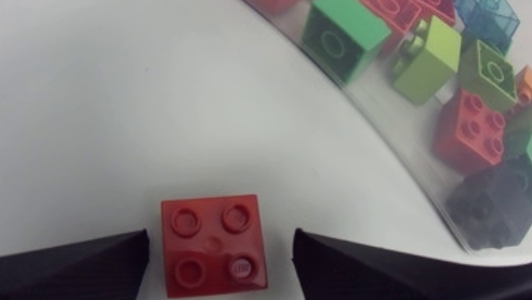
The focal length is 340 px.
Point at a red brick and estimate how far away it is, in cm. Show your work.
Pixel: (214, 247)
Edge pixels: (161, 250), (263, 241)
Size in the image = √((263 - 161)² + (250 - 241)²) = 102 px
Physical size ≈ 3.2 cm
Distance = focal length × physical size / size in the image = 340 × 3.2 / 102 = 10.7 cm
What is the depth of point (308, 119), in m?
0.143
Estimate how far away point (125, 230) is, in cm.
11.9
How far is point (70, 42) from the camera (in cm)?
15.0
